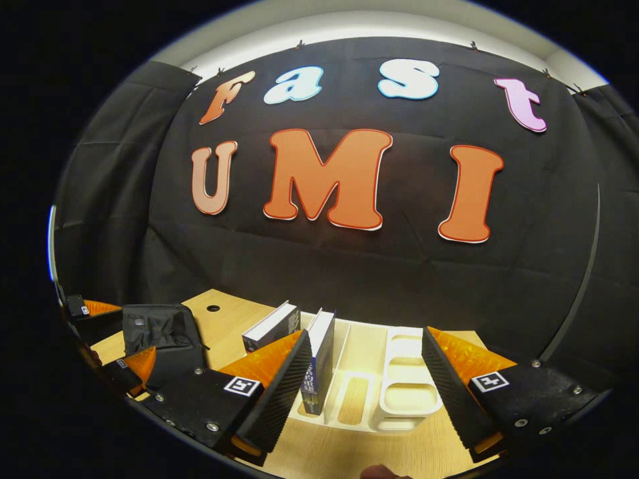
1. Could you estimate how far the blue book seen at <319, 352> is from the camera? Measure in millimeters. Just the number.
301
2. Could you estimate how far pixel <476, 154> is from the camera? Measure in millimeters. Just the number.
454
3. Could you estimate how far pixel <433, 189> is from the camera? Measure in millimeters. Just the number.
524
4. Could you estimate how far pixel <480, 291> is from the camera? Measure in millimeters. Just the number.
540
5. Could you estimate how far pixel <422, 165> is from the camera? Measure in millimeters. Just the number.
519
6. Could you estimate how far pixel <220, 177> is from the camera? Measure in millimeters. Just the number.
734
